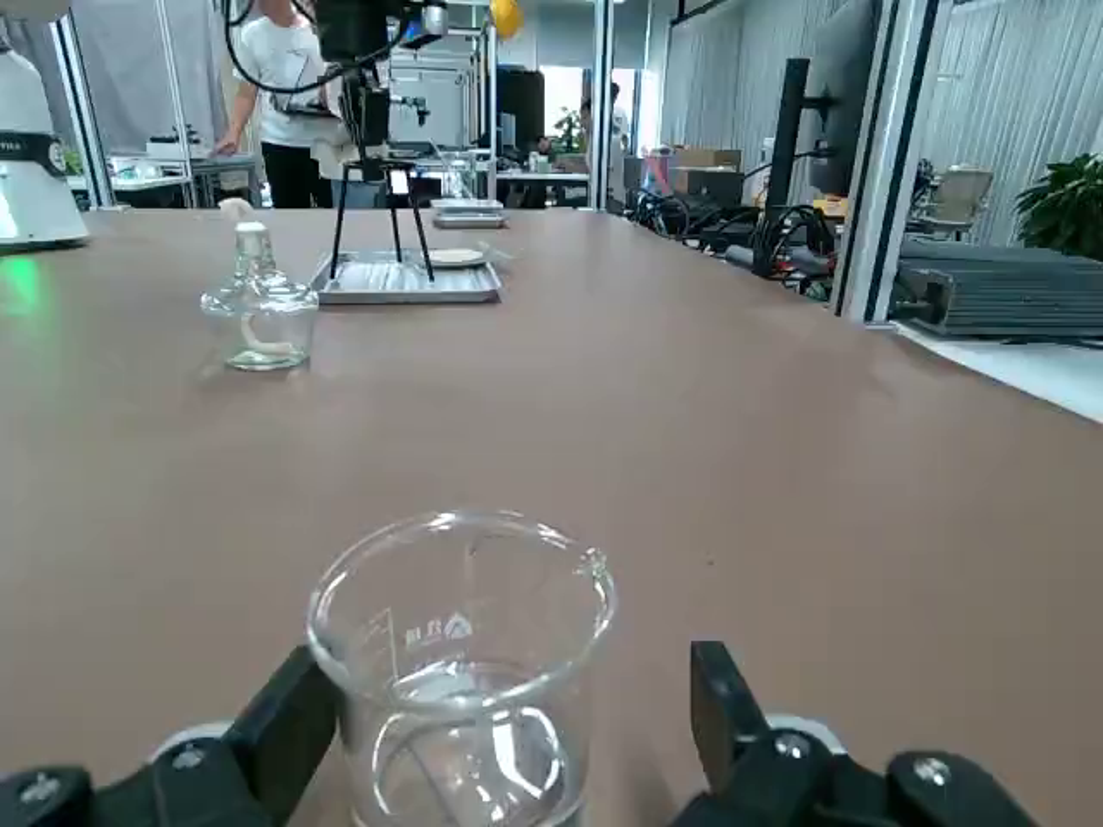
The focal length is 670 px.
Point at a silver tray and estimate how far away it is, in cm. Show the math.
Pixel: (373, 276)
Edge pixels: (314, 277), (497, 275)
Span in pixels = √((497 - 314)² + (277 - 275)²) = 183 px
Real span ≈ 20.0 cm
Depth = focal length · real span / span in pixels = 670 · 20.0 / 183 = 73.2 cm
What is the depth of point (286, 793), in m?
0.116
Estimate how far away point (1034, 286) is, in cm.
65.4
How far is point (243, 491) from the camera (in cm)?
30.9
